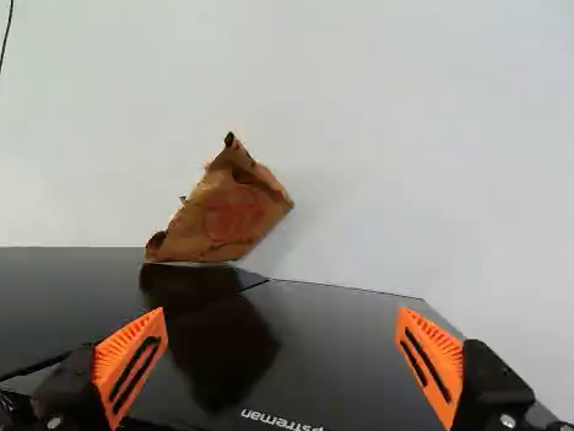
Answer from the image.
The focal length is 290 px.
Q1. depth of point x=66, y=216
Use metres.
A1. approximately 1.253 m

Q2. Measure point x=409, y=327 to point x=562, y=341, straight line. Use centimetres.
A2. approximately 94.4 cm

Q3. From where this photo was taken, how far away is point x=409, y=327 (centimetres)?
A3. approximately 16.0 cm

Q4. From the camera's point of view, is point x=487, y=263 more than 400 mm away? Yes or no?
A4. yes

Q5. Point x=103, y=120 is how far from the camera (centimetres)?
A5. approximately 124.5 cm

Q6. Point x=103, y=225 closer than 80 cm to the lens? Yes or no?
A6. no

